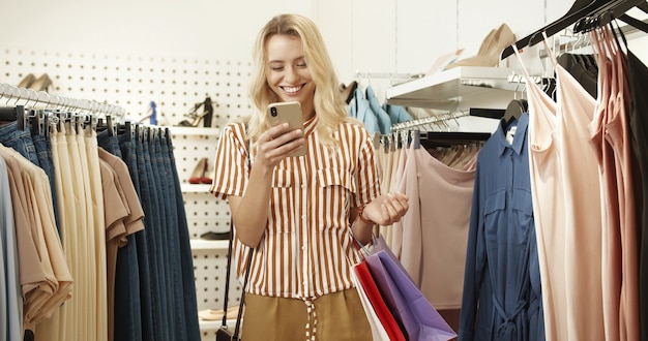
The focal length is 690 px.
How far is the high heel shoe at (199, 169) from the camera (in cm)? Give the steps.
Edge pixels: (202, 157), (202, 183)
Actual size across the view ≈ 19.1 cm
Apparent size = 183 - 157 = 26 px
Depth = focal length * actual size / apparent size = 690 * 19.1 / 26 = 506.9 cm
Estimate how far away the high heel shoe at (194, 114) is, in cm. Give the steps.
Edge pixels: (177, 123), (212, 123)
Actual size across the view ≈ 25.0 cm
Apparent size = 212 - 177 = 35 px
Depth = focal length * actual size / apparent size = 690 * 25.0 / 35 = 492.9 cm
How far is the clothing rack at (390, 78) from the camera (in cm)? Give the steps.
Edge pixels: (354, 74), (424, 76)
Actual size across the view ≈ 35.3 cm
Apparent size = sqrt((424 - 354)^2 + (76 - 74)^2) = 70 px
Depth = focal length * actual size / apparent size = 690 * 35.3 / 70 = 348.0 cm
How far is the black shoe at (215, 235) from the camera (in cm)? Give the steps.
Edge pixels: (200, 236), (230, 235)
Actual size across the view ≈ 21.2 cm
Apparent size = sqrt((230 - 200)^2 + (236 - 235)^2) = 30 px
Depth = focal length * actual size / apparent size = 690 * 21.2 / 30 = 487.6 cm
